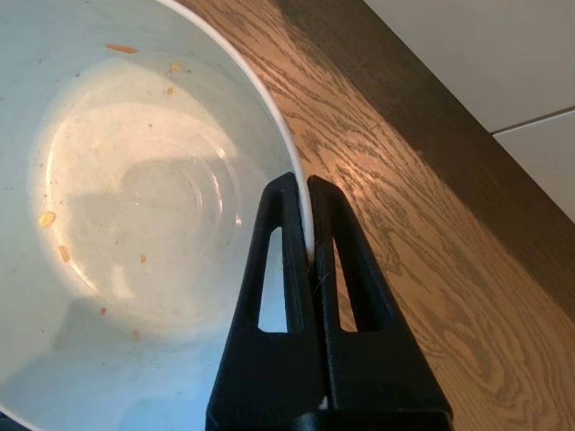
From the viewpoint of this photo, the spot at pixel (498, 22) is 14.5 in away.
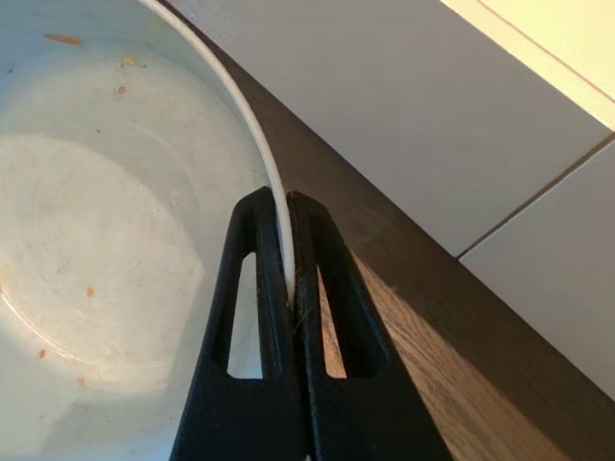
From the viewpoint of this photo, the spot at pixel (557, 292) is 21.7 in away.
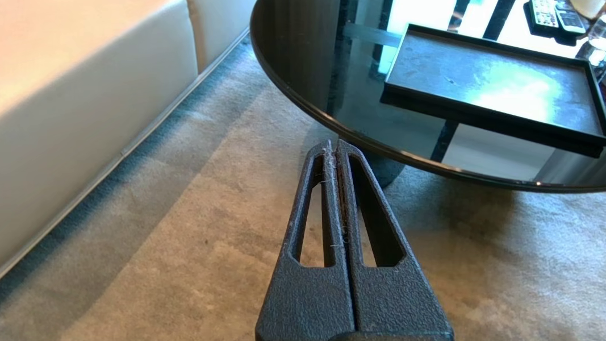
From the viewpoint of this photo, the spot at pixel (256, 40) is 28.5 in away.
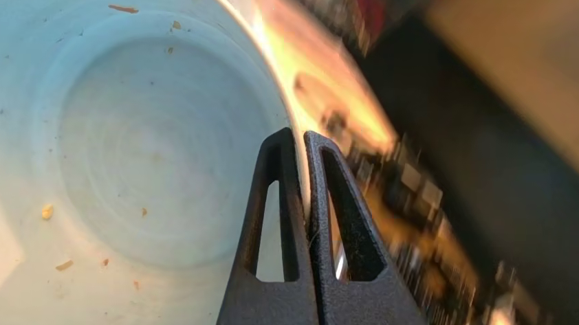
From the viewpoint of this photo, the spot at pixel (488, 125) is 33.1 in away.
